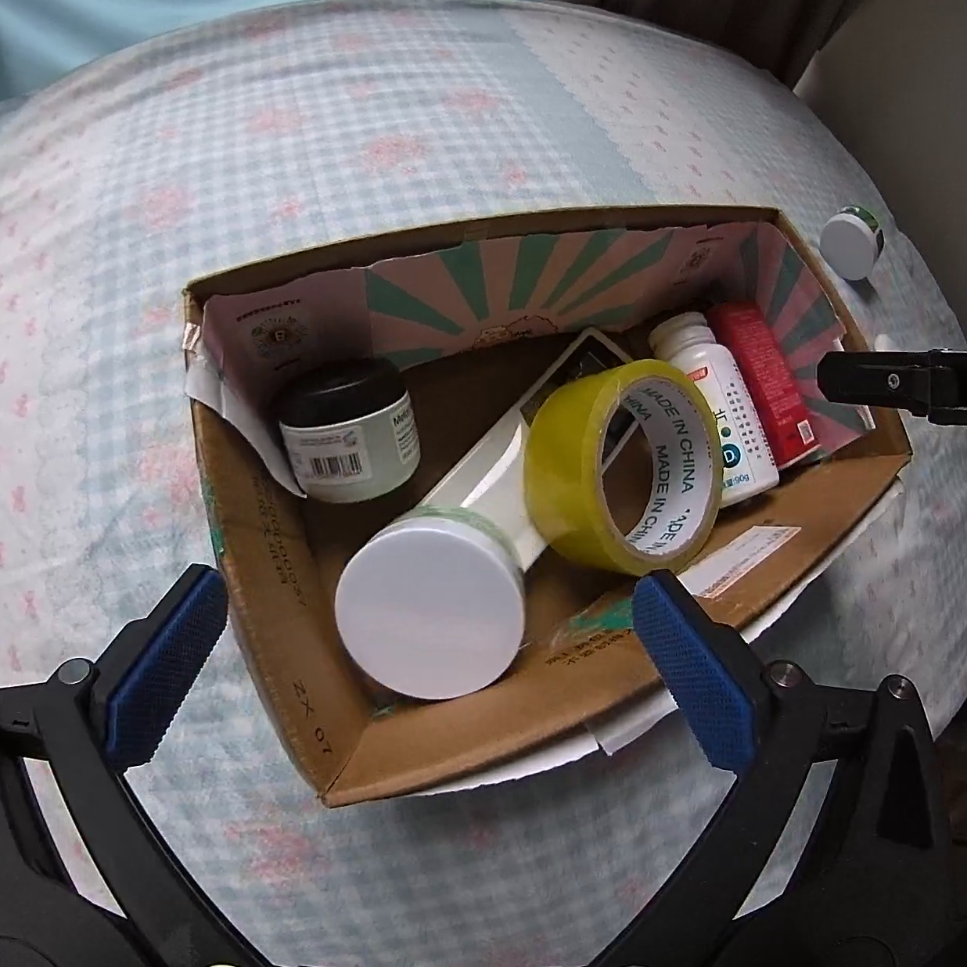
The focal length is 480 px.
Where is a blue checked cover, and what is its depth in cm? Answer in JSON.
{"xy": [198, 190], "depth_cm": 27.7}
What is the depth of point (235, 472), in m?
0.149
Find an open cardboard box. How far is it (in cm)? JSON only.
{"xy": [276, 659], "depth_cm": 12.2}
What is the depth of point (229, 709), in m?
0.179
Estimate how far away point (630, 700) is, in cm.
11.7
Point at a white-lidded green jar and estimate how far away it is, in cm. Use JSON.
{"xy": [433, 620], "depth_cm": 15.9}
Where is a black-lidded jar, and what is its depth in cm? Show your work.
Position in the image: (346, 433)
Endpoints: (330, 367), (370, 499)
Size in the image = sqrt((370 - 330)^2 + (499 - 367)^2) = 138 px
Physical size: about 5.7 cm
Distance = focal length * physical size / size in the image = 480 * 5.7 / 138 = 19.8 cm
